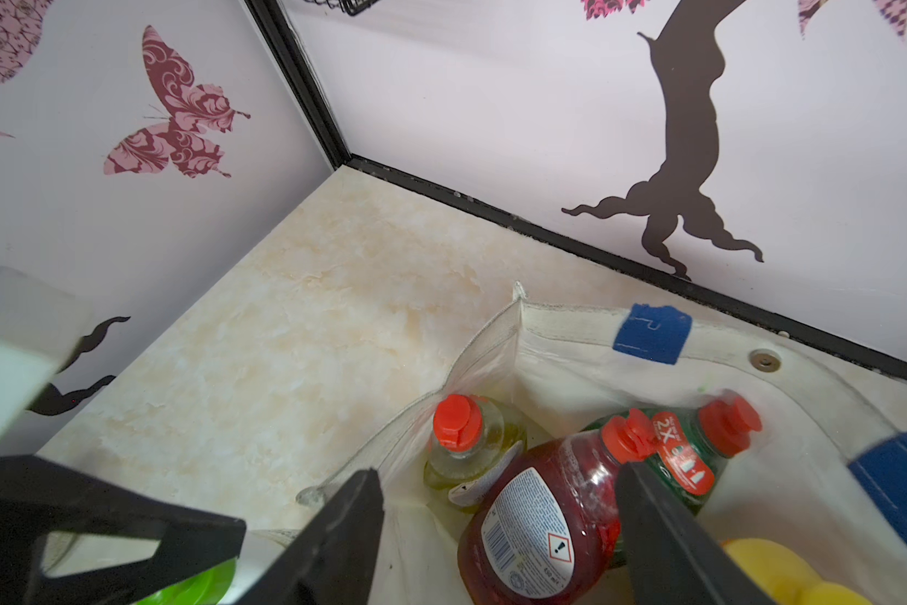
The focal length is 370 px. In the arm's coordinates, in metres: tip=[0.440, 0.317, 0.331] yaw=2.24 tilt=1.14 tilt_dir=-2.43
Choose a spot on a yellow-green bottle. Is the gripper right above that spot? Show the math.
Yellow-green bottle: pixel (478, 440)
Spot straight below the gripper: (526, 558)
Gap right in the image ≈ -0.026 m
Gap up in the image ≈ 0.050 m
Image right, in the arm's axes = (cos(yaw), sin(yaw)) = (cos(2.24), sin(2.24)) = (-0.620, 0.784)
Image up, in the arm's axes = (-sin(yaw), cos(yaw)) = (-0.784, -0.620)
Move = gap right × image right + gap up × image up = -0.026 × (-0.620, 0.784) + 0.050 × (-0.784, -0.620) = (-0.023, -0.051) m
Goal = tip + move = (0.440, 0.317) + (-0.023, -0.051) = (0.417, 0.266) m
Length of the move = √((-0.023)² + (-0.051)²) = 0.056 m
Lined up (within 0.02 m)? 0.056 ≥ 0.02, so no
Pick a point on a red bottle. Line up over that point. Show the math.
Red bottle: pixel (536, 545)
Spot straight below the gripper: (526, 558)
Gap right in the image ≈ 0.008 m
Gap up in the image ≈ 0.007 m
Image right, in the arm's axes = (cos(yaw), sin(yaw)) = (cos(2.24), sin(2.24)) = (-0.620, 0.784)
Image up, in the arm's axes = (-sin(yaw), cos(yaw)) = (-0.784, -0.620)
Move = gap right × image right + gap up × image up = 0.008 × (-0.620, 0.784) + 0.007 × (-0.784, -0.620) = (-0.010, 0.002) m
Goal = tip + move = (0.440, 0.317) + (-0.010, 0.002) = (0.430, 0.319) m
Length of the move = √((-0.010)² + 0.002²) = 0.010 m
Lined up already (within 0.02 m)? 0.010 < 0.02, so yes
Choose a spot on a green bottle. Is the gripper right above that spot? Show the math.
Green bottle: pixel (704, 435)
Spot straight below the gripper: (526, 558)
Gap right in the image ≈ 0.119 m
Gap up in the image ≈ 0.056 m
Image right, in the arm's axes = (cos(yaw), sin(yaw)) = (cos(2.24), sin(2.24)) = (-0.620, 0.784)
Image up, in the arm's axes = (-sin(yaw), cos(yaw)) = (-0.784, -0.620)
Move = gap right × image right + gap up × image up = 0.119 × (-0.620, 0.784) + 0.056 × (-0.784, -0.620) = (-0.118, 0.059) m
Goal = tip + move = (0.440, 0.317) + (-0.118, 0.059) = (0.322, 0.376) m
Length of the move = √((-0.118)² + 0.059²) = 0.132 m
Lined up (within 0.02 m)? 0.132 ≥ 0.02, so no
